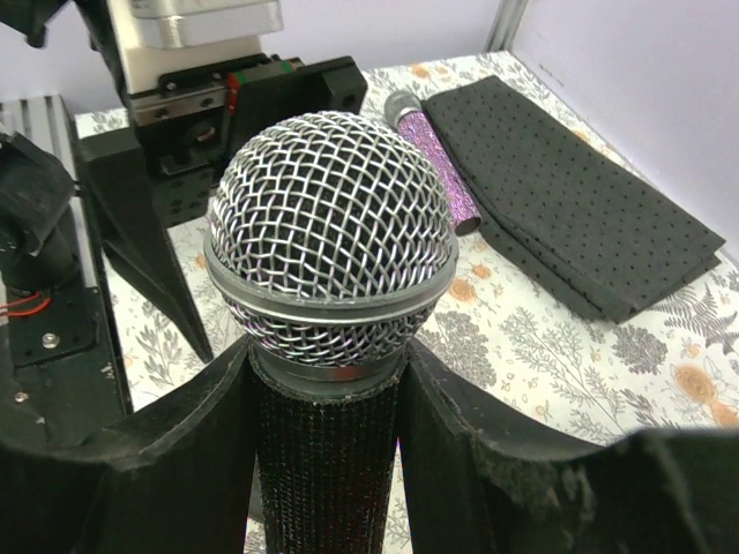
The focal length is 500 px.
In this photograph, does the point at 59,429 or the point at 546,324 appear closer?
the point at 59,429

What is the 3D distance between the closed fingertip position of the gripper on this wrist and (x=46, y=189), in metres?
0.36

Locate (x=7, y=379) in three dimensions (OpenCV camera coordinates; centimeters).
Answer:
(-31.6, 8.9, 40.7)

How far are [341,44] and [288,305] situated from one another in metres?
0.79

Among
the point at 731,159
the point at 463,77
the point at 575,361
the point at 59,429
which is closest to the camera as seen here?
the point at 59,429

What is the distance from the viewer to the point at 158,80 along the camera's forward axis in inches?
7.51

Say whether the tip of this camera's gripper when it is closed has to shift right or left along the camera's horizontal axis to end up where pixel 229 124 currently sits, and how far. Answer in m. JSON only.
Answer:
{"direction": "left", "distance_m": 0.050}

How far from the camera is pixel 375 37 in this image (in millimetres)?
796

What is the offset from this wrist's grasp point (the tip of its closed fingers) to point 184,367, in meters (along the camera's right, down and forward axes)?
(-0.158, 0.063, 0.298)

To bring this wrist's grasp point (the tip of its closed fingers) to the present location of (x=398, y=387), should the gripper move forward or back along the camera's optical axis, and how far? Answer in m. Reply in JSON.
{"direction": "back", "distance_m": 0.039}

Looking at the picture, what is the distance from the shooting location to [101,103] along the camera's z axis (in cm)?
67.7

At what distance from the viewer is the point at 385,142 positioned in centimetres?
9.4

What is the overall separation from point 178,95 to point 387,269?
0.15m

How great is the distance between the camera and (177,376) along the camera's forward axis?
0.44 meters

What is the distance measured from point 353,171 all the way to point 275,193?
1.4 centimetres

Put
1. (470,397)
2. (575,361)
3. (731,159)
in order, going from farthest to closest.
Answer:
(731,159), (575,361), (470,397)

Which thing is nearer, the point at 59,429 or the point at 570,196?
the point at 59,429

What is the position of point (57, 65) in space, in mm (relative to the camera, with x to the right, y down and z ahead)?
(-406, -275, 615)

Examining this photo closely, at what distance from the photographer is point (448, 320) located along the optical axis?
0.53 m

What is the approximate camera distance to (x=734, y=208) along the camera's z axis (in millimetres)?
651

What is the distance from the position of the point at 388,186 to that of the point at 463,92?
0.69 metres

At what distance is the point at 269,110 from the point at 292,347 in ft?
0.53

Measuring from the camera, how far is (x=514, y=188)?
640mm

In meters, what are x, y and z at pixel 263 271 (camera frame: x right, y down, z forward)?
(-0.018, -0.001, 0.086)

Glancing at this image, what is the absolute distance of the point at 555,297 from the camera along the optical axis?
56.2 cm

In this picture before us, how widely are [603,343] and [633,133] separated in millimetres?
365

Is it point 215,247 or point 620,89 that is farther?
point 620,89
